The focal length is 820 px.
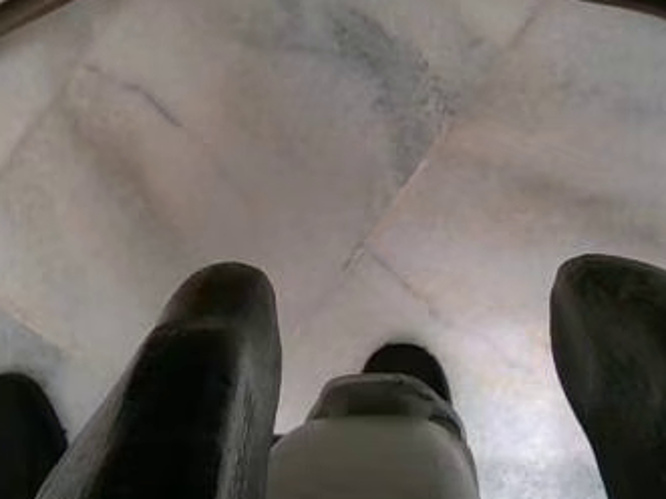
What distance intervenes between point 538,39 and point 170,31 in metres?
0.30

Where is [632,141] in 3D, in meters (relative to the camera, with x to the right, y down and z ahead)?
(0.231, -0.083, 0.624)

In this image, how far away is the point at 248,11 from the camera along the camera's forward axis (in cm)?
66.0

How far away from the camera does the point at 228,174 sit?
25.56 inches

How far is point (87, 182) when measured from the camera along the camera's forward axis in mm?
660

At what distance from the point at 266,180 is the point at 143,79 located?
134mm

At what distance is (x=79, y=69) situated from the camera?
670 mm

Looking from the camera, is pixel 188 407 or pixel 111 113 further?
pixel 111 113

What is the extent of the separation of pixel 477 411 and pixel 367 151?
0.22 m

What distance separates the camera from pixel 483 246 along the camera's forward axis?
62.5 cm

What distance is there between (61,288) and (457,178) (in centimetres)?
32.7

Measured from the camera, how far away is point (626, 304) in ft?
0.27

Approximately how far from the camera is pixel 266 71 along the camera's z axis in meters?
0.65

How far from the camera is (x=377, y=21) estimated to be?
2.129 feet

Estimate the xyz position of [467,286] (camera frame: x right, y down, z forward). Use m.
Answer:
(0.104, 0.029, 0.624)

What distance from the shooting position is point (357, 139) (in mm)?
641

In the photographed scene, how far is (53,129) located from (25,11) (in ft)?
0.41

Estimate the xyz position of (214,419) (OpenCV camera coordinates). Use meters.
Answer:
(-0.009, 0.014, 0.065)

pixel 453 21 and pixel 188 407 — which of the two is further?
pixel 453 21

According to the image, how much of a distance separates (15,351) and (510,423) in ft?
1.28

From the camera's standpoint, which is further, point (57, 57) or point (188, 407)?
point (57, 57)
